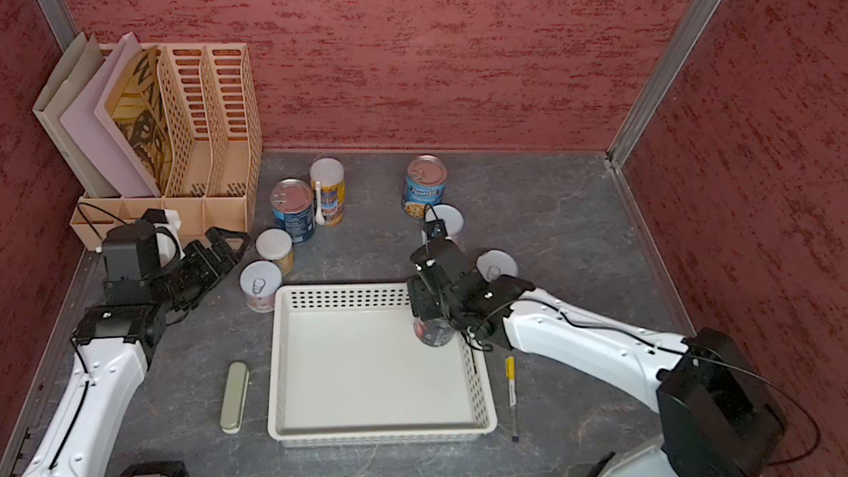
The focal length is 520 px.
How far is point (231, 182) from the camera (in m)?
1.172
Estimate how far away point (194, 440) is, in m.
0.830
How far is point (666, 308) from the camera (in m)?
1.000
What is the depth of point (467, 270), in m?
0.682
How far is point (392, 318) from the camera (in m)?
0.954
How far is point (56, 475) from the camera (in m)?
0.428
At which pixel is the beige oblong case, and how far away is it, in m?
(238, 375), 0.857 m
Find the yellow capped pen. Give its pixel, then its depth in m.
(511, 361), 0.899 m
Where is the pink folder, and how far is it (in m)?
(91, 120), 0.881 m
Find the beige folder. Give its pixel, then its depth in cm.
(82, 59), 95.7 cm
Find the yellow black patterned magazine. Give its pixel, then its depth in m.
(139, 105), 1.004 m
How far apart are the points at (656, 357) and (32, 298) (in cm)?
96.3
